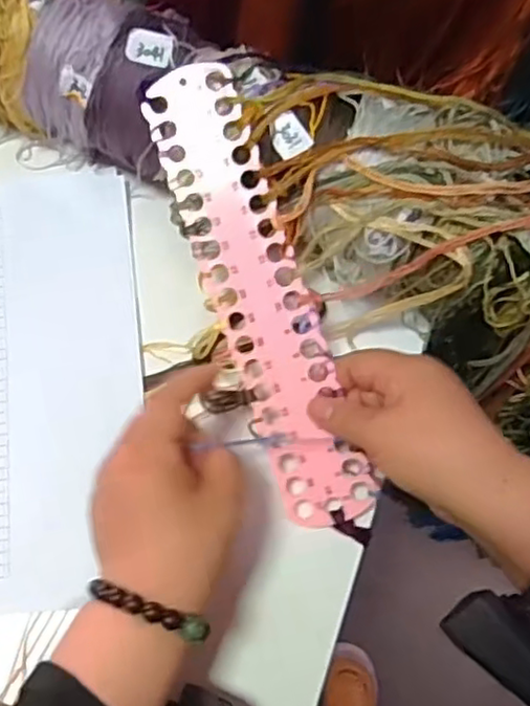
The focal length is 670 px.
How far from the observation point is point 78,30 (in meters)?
0.435

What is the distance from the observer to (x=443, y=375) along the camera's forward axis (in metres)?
0.392

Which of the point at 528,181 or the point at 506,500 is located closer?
the point at 506,500

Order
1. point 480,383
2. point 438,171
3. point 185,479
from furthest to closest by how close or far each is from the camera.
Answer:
1. point 480,383
2. point 438,171
3. point 185,479

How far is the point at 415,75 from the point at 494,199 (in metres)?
0.175

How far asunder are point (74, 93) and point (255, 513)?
299 mm

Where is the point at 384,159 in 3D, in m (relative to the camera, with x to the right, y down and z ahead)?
(0.069, -0.115, 0.419)

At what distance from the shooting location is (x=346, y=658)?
1.198m

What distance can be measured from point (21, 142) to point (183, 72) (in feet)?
0.545

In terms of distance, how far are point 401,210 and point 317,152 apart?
6.2 cm

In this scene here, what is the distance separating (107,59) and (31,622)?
1.178 ft

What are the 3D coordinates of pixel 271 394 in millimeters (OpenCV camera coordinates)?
(3, 27, 428)

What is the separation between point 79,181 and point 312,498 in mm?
287

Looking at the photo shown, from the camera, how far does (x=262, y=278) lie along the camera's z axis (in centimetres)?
42.4

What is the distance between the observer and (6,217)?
0.483m

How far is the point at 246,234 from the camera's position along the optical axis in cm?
42.3

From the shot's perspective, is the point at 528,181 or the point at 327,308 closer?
the point at 528,181

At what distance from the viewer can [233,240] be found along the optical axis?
1.388 feet

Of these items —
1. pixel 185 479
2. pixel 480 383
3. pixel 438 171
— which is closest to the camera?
pixel 185 479

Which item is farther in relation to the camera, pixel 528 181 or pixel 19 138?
pixel 19 138

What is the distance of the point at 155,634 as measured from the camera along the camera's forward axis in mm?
317

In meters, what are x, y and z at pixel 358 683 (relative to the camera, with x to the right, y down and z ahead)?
(0.162, 0.589, 1.194)

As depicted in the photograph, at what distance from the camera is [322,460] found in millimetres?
428
